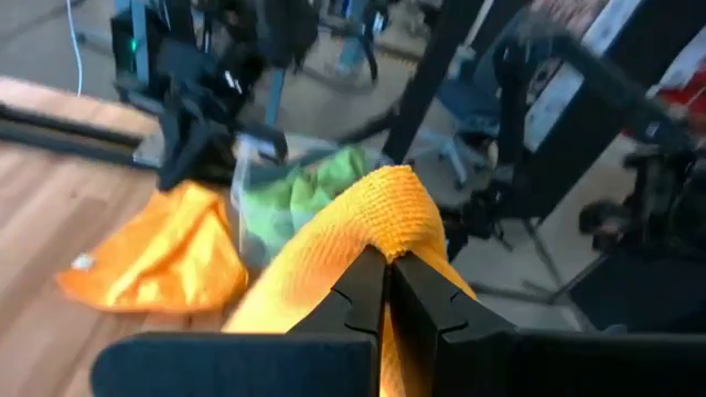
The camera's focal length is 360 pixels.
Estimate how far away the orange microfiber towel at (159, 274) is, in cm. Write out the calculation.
True span ≈ 19.5 cm
Edge pixels: (116, 311), (226, 219)
Span in the image = sqrt((226 - 116)^2 + (311 - 219)^2) = 143 px
Depth = focal length * true span / span in the image = 360 * 19.5 / 143 = 49.1 cm
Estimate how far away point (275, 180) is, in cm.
58.5
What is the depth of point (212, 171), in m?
0.67
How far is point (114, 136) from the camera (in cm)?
66.3
